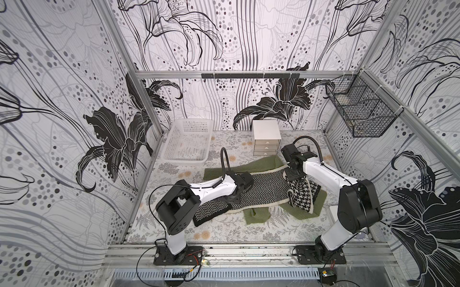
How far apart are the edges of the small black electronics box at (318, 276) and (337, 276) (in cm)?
8.2
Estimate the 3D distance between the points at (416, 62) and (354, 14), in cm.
31.6
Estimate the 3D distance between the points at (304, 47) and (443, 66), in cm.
49.9
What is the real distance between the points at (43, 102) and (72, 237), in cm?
45.8
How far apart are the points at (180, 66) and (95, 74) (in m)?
0.373
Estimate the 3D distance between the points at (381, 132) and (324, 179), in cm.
44.5
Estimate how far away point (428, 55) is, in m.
0.616
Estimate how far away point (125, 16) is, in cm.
74.8
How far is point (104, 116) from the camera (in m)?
0.738
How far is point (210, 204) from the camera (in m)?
0.857
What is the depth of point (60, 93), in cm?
54.8
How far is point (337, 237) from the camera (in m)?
0.573
